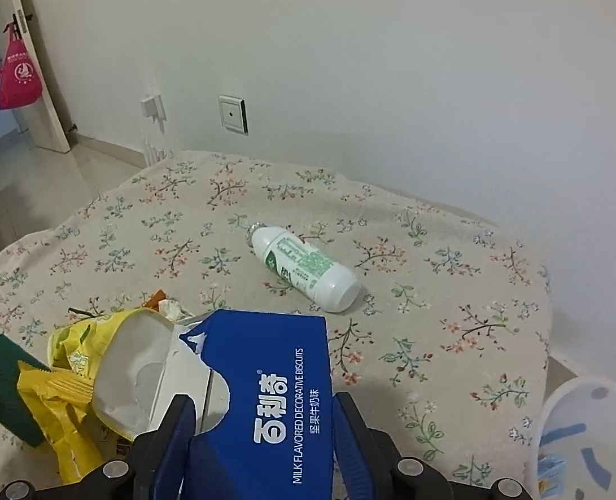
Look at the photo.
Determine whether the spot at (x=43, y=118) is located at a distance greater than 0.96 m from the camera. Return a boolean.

True

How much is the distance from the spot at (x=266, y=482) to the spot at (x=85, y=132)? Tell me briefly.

Between the spot at (x=266, y=482) and the spot at (x=85, y=132), the distance is 209 cm.

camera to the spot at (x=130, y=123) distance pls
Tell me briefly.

The camera is separated from the spot at (x=130, y=123) by 117 cm.

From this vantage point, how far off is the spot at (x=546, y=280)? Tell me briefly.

Along the camera's viewing axis, the spot at (x=546, y=280) is 32 cm out.

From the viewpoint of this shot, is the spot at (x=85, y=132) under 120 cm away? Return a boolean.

False

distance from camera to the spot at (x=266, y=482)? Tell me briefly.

The spot at (x=266, y=482) sits 9 cm from the camera.

